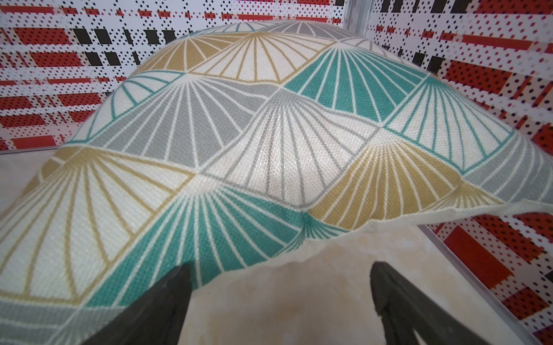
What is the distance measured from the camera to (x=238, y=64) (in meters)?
0.14

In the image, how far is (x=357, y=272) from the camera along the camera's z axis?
8.49 inches

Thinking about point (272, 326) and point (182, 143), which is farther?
point (272, 326)

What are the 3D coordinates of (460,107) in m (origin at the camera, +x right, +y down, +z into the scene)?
(0.126, -0.041, 0.132)

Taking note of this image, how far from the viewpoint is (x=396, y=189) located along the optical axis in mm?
124

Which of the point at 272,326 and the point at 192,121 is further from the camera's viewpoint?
the point at 272,326

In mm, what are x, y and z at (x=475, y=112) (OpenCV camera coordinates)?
(139, -38, 134)

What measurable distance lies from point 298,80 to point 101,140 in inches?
5.09

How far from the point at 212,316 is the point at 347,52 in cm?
23.9

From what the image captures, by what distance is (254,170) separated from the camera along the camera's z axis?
4.55 inches

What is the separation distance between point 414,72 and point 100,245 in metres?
0.22

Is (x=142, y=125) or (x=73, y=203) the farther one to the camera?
(x=142, y=125)

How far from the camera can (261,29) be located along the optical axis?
0.16 m

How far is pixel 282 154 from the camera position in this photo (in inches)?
4.66

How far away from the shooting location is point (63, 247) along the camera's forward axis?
9.3cm

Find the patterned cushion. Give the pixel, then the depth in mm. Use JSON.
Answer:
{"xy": [269, 143], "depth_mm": 118}

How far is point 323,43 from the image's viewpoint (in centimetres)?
14.6

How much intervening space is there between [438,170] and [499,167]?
0.04 meters
